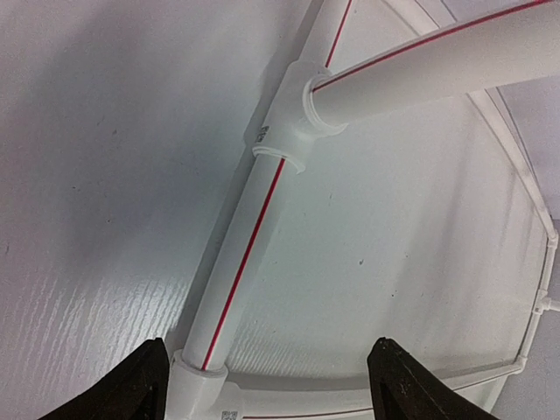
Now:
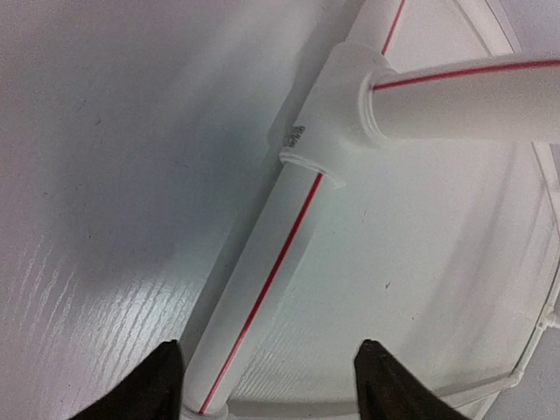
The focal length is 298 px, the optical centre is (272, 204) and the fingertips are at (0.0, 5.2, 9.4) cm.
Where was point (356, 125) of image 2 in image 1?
[304, 118]
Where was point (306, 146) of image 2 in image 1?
[271, 139]
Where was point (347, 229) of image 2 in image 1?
[315, 210]
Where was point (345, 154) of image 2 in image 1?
[300, 142]
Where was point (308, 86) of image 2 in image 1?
[271, 97]
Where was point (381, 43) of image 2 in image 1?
[325, 58]
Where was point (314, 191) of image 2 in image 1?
[279, 173]
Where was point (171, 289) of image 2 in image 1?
[173, 264]
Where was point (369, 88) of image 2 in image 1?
[310, 90]
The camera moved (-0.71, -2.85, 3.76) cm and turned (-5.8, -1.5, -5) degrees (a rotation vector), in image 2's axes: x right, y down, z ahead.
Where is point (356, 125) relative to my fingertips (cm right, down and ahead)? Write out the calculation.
Match in image 1: (304, 118)
Lens distortion: small
Without the rotation = (304, 118) rotated by (5.8, 1.5, 5) degrees = (322, 88)
Shift in y = 88 - 125 = -37 px
Pixels from centre = 88 - 204 = -116 px
Depth = (focal length · move down - pixels from centre · move ahead) / shift = (298 · (-2.85) - (-116) · 3.76) / (-37) = (-849.3 - (-436.16)) / (-37) = -413.14 / (-37) = 11.2 cm
Right of the camera ≈ 3.3 cm
Down from the camera ≈ -3.1 cm
Offset = (right, down, depth) - fingertips = (3.3, -3.1, 11.2) - (0.0, 5.2, 9.4) = (3.3, -8.3, 1.8) cm
Between the fingers? no
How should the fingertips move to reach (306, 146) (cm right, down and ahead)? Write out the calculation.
Match in image 1: (271, 139)
Lens distortion: small
Without the rotation = (271, 139) rotated by (5.8, 1.5, 5) degrees = (286, 107)
Shift in y = 107 - 146 = -39 px
Pixels from centre = 107 - 204 = -97 px
Depth = (focal length · move down - pixels from centre · move ahead) / shift = (298 · (-2.85) - (-97) · 3.76) / (-39) = (-849.3 - (-364.72)) / (-39) = -484.58 / (-39) = 12.4 cm
Right of the camera = (x - centre x) · depth / focal length = (306 - 272) · 12.4 / 298 = 1.4 cm
Down from the camera = (y - centre y) · depth / focal length = (146 - 204) · 12.4 / 298 = -2.4 cm
Offset = (right, down, depth) - fingertips = (1.4, -2.4, 12.4) - (0.0, 5.2, 9.4) = (1.4, -7.6, 3.0) cm
Between the fingers? no
